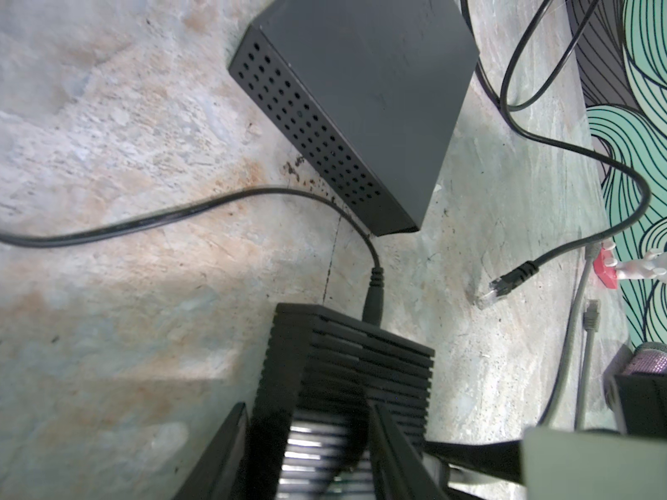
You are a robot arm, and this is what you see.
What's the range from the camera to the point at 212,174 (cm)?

Roughly 10.1 centimeters.

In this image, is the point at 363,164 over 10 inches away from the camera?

No.

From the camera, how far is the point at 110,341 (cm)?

Roughly 7.4 centimeters.

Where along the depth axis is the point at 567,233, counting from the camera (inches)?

Roughly 14.8 inches.

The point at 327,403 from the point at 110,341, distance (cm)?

Roughly 6.6 centimeters.

